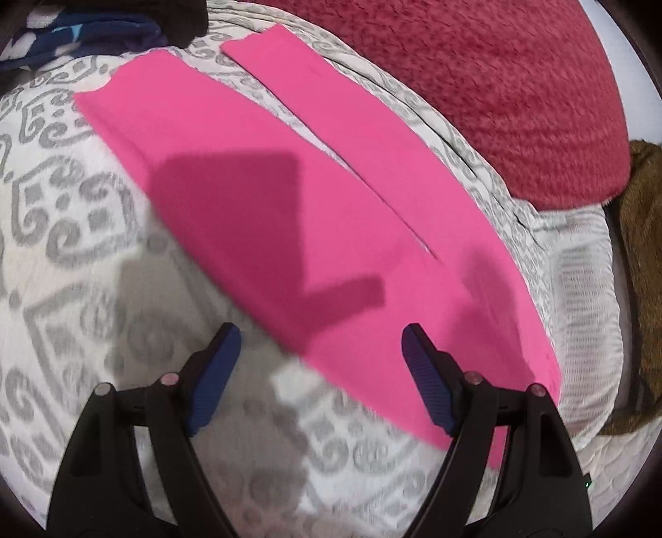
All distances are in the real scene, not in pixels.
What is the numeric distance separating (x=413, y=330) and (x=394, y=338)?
4.3 centimetres

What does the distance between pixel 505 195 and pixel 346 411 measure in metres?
0.490

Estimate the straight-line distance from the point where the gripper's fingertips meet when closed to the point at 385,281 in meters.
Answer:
0.049

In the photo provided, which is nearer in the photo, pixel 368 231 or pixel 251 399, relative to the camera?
pixel 251 399

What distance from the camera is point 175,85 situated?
4.61 inches

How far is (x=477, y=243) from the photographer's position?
0.249 m

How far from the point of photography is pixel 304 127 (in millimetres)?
168

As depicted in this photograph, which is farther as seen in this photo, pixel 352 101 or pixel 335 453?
pixel 352 101

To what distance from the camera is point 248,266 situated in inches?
4.40

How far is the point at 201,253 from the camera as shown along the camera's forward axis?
0.335 ft

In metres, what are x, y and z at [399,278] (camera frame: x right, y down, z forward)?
(0.048, 0.010, 0.159)

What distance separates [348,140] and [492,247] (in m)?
0.225

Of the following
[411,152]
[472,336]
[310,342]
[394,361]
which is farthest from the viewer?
[411,152]

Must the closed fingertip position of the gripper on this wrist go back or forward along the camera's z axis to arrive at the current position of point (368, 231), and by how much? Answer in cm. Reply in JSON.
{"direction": "forward", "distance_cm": 2.7}

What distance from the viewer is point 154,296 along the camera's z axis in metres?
0.085

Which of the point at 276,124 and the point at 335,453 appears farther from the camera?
the point at 276,124

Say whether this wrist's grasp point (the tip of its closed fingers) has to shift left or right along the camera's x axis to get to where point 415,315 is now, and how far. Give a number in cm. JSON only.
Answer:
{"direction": "right", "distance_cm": 6.0}

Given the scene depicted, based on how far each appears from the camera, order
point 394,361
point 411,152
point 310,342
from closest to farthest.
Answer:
point 310,342
point 394,361
point 411,152

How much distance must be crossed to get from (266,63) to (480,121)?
0.345 metres

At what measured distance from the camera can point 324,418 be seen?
103 millimetres

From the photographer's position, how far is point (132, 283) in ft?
0.264

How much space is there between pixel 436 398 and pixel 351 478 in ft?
0.235

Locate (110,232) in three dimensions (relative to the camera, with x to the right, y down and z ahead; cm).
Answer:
(-9.1, -1.3, 8.0)

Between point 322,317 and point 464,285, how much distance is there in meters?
0.153

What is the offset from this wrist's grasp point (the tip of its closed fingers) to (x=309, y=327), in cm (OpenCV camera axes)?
(-0.6, -0.4, -1.3)

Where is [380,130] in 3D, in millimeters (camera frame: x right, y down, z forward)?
(54, -127, 215)

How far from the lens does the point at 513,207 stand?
0.417 metres
